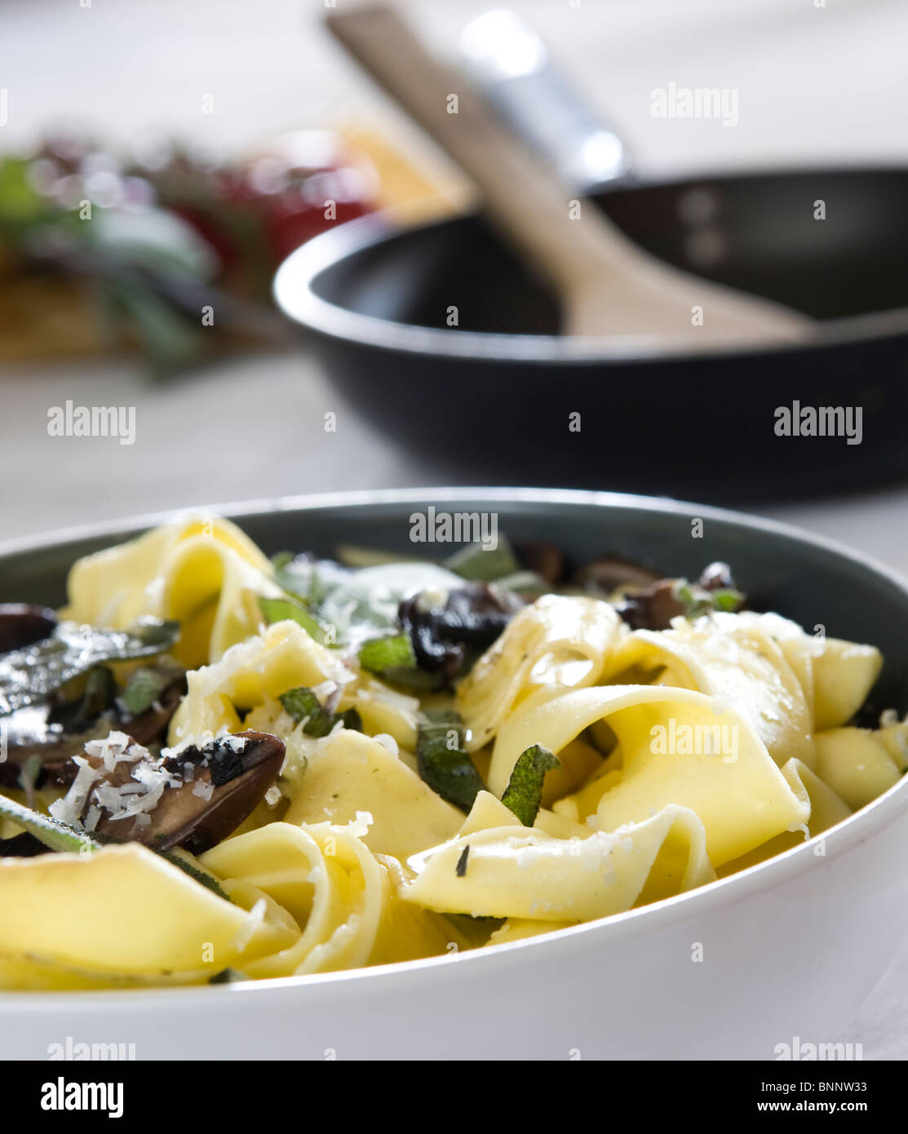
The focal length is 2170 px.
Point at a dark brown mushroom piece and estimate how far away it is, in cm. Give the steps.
Location: (182, 790)
Edges: (79, 816), (281, 765)
Span in pixels = √((281 - 79)² + (816 - 765)²) = 208 px
Physical span ≈ 3.5 cm
Distance = focal length · physical span / span in pixels = 2170 · 3.5 / 208 = 36.5 cm
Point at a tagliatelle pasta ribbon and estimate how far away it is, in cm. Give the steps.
Location: (662, 769)
Edges: (515, 712), (808, 810)
Span in pixels = √((808 - 515)² + (810 - 712)²) = 309 px
Physical span ≈ 5.2 cm
Distance = focal length · physical span / span in pixels = 2170 · 5.2 / 309 = 36.5 cm
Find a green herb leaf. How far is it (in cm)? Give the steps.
Location: (447, 759)
Edges: (430, 712), (465, 810)
Span in pixels = √((465 - 430)² + (810 - 712)²) = 104 px
Physical span ≈ 1.9 cm
Distance = focal length · physical span / span in pixels = 2170 · 1.9 / 104 = 39.6 cm
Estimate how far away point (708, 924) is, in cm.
31.1
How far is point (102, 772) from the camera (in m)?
0.373
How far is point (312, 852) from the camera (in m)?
0.355
